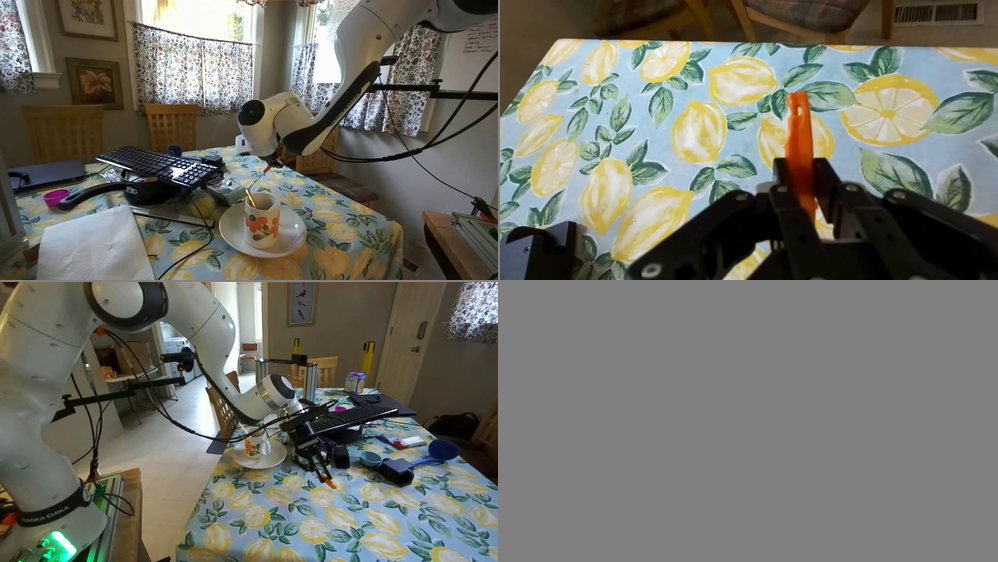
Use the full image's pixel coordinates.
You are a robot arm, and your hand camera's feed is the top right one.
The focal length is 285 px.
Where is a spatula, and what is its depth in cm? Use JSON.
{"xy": [800, 131], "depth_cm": 16.7}
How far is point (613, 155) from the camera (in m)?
0.341
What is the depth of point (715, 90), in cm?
33.5
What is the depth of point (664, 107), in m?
0.349
